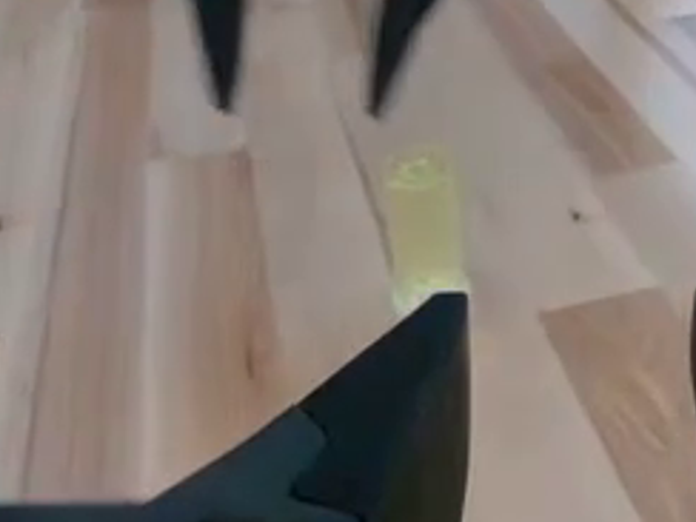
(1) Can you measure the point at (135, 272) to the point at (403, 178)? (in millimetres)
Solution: The straight-line distance between the point at (135, 272) and the point at (403, 178) is 125 mm.
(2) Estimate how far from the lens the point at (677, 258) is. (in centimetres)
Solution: Measured from the camera, the point at (677, 258) is 33 cm away.
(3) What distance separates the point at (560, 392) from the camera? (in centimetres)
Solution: The point at (560, 392) has a depth from the camera of 29 cm.
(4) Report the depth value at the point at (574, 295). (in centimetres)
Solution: From where the picture was taken, the point at (574, 295) is about 32 cm away.
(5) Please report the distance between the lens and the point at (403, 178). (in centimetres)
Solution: The camera sees the point at (403, 178) at a depth of 29 cm.
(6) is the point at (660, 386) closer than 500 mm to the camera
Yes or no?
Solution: yes
